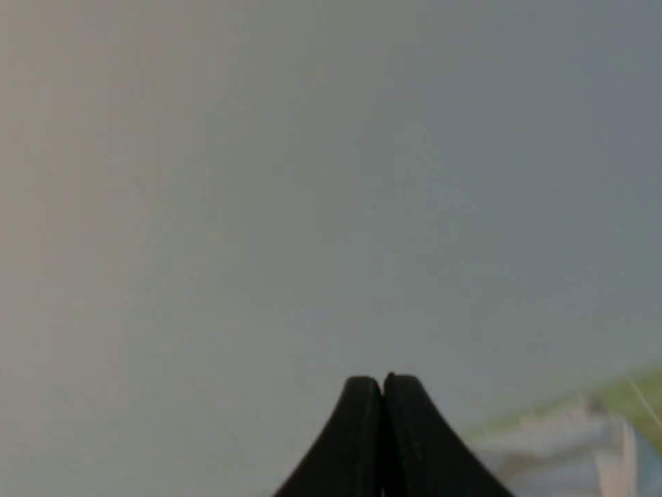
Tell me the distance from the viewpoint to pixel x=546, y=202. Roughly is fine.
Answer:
about 51 cm
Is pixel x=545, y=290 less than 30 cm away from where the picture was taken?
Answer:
no
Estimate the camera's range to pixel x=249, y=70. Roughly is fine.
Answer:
about 49 cm
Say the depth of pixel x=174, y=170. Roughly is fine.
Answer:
about 52 cm
